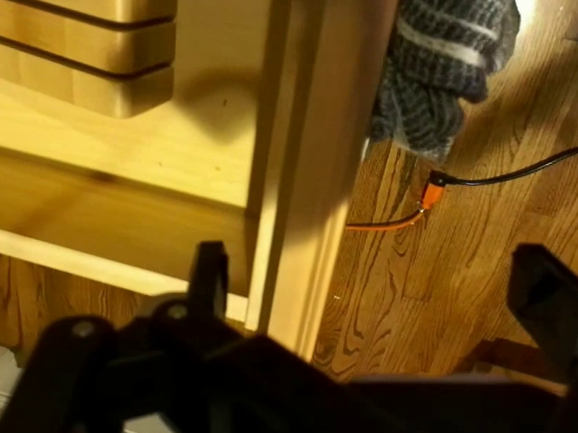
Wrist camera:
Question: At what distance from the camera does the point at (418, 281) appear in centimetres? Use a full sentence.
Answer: The photo places the point at (418, 281) at a depth of 119.3 cm.

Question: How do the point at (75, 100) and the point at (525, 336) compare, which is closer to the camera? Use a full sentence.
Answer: When the point at (75, 100) and the point at (525, 336) are compared by distance to the camera, the closer is the point at (75, 100).

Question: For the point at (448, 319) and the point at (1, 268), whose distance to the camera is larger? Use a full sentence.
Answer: Comparing the point at (1, 268) and the point at (448, 319), the more distant object is the point at (1, 268).

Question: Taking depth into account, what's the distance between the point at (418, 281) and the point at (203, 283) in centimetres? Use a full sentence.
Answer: The distance separating the point at (418, 281) and the point at (203, 283) is roughly 111.6 cm.

